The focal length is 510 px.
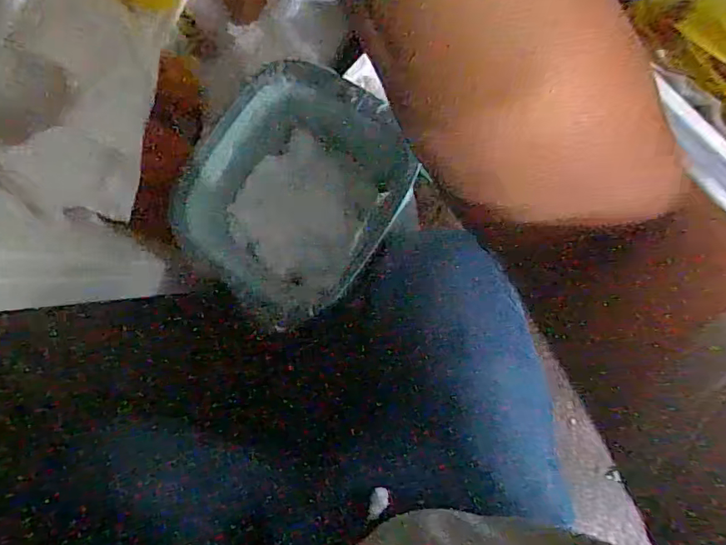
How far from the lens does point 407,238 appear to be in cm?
49.0

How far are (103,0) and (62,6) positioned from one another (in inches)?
1.66

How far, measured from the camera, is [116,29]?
1.626 ft

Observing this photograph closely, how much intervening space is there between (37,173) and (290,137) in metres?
0.266

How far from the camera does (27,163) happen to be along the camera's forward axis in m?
0.447

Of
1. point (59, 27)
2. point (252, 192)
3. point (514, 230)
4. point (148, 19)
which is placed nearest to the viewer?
point (514, 230)

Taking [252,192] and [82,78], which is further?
[252,192]

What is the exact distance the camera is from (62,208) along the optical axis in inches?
18.67

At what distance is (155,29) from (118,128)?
0.119 meters

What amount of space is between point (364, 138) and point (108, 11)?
0.279 m

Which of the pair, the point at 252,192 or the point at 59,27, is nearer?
the point at 59,27

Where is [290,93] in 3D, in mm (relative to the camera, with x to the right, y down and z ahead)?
(-83, -205, 591)

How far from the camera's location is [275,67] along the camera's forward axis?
57.8 cm

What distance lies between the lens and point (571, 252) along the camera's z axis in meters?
0.329

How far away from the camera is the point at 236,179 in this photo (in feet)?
2.070

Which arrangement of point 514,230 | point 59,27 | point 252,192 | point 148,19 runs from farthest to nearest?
point 252,192, point 148,19, point 59,27, point 514,230

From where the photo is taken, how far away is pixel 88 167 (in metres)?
0.487

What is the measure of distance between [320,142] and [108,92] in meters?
0.225

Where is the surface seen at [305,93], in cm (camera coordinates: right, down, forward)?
(-6.5, -20.4, 58.6)

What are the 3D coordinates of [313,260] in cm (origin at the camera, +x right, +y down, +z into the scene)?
(-6.1, -1.5, 62.9)

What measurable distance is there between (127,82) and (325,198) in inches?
9.35

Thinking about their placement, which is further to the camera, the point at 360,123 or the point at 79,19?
the point at 360,123

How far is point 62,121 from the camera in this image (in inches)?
18.21
